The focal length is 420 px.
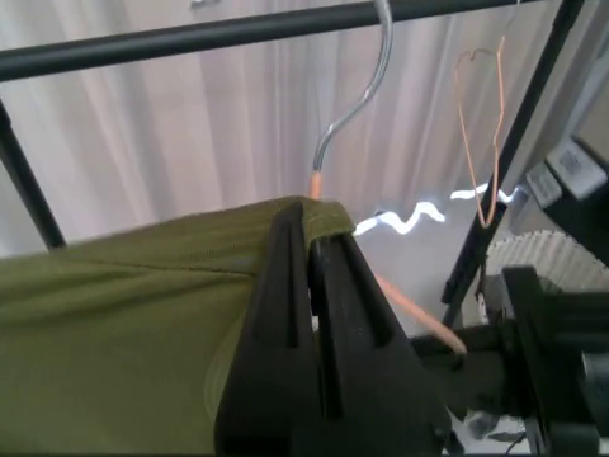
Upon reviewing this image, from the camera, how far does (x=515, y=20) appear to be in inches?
55.69

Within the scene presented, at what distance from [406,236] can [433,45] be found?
2.551ft

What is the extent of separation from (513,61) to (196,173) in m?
1.182

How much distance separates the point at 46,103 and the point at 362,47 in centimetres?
87.8

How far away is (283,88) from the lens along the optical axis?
1220mm

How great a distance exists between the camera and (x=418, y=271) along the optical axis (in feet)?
5.482

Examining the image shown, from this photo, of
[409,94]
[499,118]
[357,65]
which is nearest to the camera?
[357,65]

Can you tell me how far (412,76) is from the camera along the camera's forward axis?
1408mm

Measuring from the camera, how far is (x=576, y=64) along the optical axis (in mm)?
1388

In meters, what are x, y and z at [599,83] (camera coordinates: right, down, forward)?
(0.919, -0.455, 1.358)

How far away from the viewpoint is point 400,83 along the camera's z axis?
1.404 metres

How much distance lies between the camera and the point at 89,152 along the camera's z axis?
1102 millimetres

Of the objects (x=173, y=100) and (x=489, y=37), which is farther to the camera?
(x=489, y=37)

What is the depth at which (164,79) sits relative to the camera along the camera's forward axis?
3.483ft

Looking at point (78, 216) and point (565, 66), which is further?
point (565, 66)

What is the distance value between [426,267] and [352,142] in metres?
0.596

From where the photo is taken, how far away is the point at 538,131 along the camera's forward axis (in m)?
1.654

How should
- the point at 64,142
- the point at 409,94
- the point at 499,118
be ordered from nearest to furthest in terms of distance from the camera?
the point at 64,142, the point at 409,94, the point at 499,118

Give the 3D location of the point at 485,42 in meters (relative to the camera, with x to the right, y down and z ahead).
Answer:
(0.594, -0.616, 1.406)

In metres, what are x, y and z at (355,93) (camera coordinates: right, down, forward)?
(0.158, -0.424, 1.310)

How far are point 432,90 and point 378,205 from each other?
52.6 cm

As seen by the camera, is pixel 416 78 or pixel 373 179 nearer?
pixel 416 78

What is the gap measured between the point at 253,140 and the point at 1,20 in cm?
70.9
